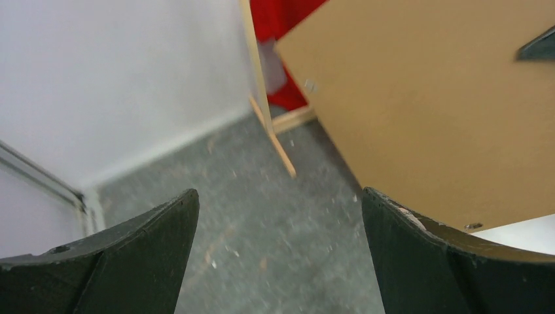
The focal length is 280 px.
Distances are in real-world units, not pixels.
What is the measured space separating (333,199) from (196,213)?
1.597ft

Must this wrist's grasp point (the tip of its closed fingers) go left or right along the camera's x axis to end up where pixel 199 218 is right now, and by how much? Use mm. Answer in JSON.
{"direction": "left", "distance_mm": 175}

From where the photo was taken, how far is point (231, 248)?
566 millimetres

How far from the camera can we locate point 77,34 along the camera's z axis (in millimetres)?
476

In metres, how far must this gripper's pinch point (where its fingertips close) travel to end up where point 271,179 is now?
0.498

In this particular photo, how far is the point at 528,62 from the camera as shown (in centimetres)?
32.4

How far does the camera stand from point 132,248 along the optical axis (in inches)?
3.22

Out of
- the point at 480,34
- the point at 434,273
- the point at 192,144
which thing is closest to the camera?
the point at 434,273

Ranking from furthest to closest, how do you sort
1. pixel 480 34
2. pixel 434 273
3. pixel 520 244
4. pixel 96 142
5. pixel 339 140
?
pixel 96 142
pixel 520 244
pixel 339 140
pixel 480 34
pixel 434 273

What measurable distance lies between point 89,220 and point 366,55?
681 millimetres

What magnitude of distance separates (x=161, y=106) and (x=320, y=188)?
1.336ft

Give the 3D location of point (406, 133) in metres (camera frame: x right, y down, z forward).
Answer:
(0.180, -0.035, 0.409)

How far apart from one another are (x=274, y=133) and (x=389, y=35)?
0.377 meters

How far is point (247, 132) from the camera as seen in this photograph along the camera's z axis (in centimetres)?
73.3

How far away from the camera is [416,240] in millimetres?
86

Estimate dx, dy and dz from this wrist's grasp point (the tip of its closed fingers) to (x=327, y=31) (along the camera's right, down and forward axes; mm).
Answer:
(65, -193, 241)

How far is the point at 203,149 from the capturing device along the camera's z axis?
716mm

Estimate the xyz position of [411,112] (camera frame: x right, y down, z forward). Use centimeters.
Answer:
(18.1, -6.4, 39.2)

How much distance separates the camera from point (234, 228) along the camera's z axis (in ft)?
1.934

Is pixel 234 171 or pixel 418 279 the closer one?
pixel 418 279

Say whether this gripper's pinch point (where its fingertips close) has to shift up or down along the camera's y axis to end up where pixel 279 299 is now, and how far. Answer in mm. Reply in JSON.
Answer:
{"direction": "down", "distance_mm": 235}

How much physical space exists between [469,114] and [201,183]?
53.4 centimetres

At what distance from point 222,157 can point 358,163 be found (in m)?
0.356

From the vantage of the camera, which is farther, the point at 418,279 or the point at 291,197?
the point at 291,197

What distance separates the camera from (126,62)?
1.792 feet

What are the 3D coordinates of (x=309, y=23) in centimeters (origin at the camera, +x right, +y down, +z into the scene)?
(3.8, -18.9, 39.7)

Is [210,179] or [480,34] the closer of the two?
[480,34]
